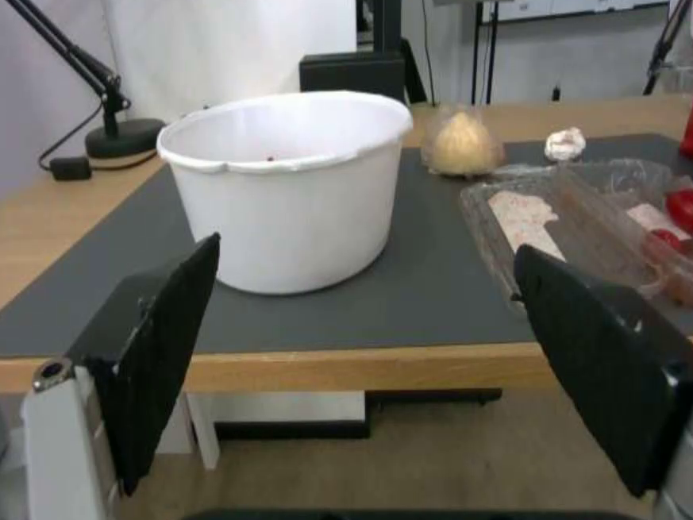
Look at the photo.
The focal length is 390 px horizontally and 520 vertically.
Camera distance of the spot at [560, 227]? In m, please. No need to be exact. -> 0.38 m
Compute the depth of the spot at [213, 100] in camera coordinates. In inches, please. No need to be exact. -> 35 in
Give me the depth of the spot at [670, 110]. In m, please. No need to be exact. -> 0.72 m
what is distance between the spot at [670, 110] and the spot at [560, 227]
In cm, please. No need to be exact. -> 55 cm
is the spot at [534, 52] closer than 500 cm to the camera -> yes
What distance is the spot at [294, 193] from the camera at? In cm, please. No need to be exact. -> 27 cm
